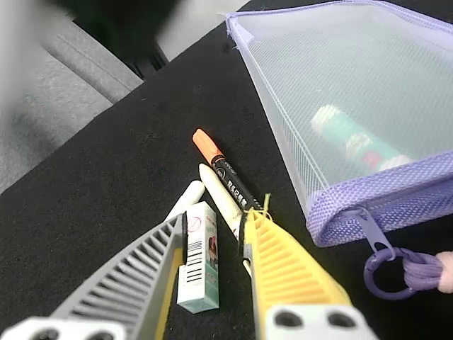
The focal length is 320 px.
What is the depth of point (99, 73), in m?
0.518
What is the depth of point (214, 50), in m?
0.365
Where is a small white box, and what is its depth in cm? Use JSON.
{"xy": [197, 269], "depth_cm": 16.9}
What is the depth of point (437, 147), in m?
0.169
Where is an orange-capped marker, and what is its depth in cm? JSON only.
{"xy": [226, 174], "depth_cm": 20.9}
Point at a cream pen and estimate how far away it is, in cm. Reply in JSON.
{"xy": [217, 193], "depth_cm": 20.7}
